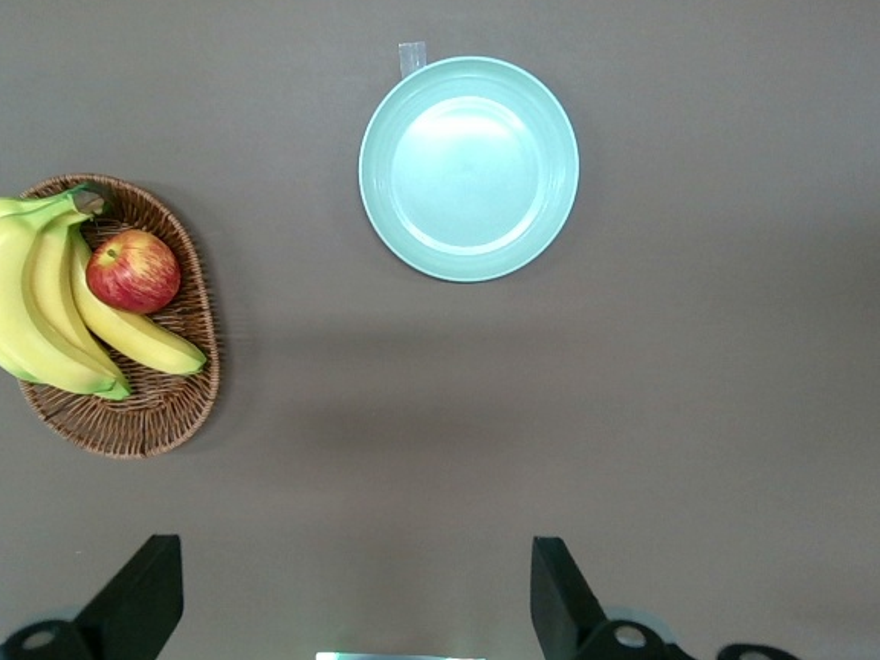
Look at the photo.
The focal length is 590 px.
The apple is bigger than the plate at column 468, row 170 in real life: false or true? false
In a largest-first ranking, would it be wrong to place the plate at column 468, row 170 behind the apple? yes
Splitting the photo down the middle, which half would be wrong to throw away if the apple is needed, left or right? left
